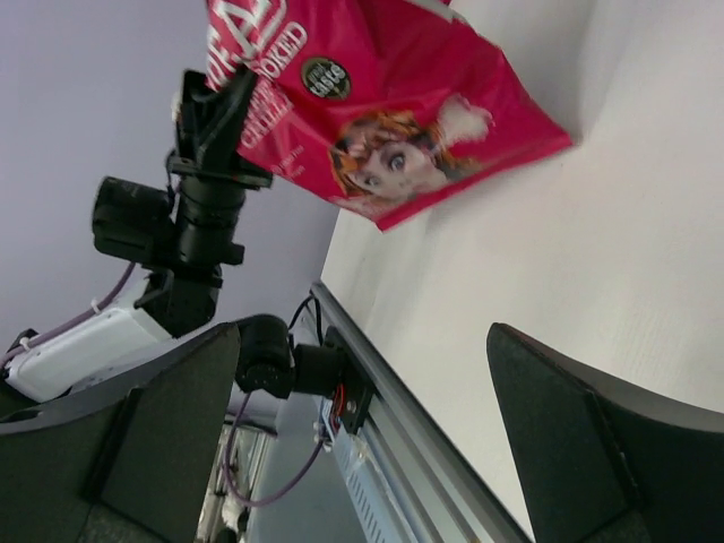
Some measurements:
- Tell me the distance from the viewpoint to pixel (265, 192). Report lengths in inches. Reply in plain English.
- Looking through the camera, pixel (265, 192) is about 31.3 in away.
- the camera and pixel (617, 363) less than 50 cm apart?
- Yes
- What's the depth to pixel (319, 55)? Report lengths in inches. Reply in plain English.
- The camera sees pixel (319, 55) at a depth of 10.2 in.
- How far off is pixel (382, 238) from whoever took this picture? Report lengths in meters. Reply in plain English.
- In this image, the depth of pixel (382, 238) is roughly 0.561 m.
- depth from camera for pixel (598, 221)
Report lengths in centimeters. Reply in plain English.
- Seen from the camera, pixel (598, 221) lies at a depth of 25.1 cm.
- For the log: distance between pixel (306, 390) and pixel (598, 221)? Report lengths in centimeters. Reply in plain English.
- A straight line from pixel (306, 390) to pixel (598, 221) would be 39.9 cm long.
